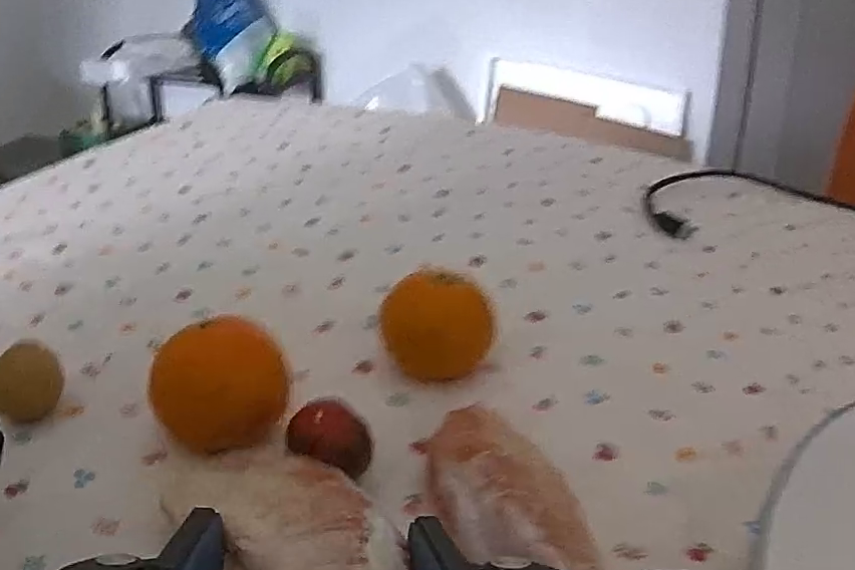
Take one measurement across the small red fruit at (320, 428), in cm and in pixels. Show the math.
Physical span ≈ 2.4 cm
Edge pixels: (292, 417), (373, 451)
Span in pixels = sqrt((373 - 292)^2 + (451 - 417)^2) = 88 px
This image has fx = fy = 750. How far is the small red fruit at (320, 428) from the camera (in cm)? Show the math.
Depth = focal length * physical span / span in pixels = 750 * 2.4 / 88 = 20.5 cm
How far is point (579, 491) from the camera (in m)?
0.204
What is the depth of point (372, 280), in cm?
31.2
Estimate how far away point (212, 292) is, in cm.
30.9
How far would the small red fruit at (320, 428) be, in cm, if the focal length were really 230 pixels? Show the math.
Depth = focal length * physical span / span in pixels = 230 * 2.4 / 88 = 6.3 cm
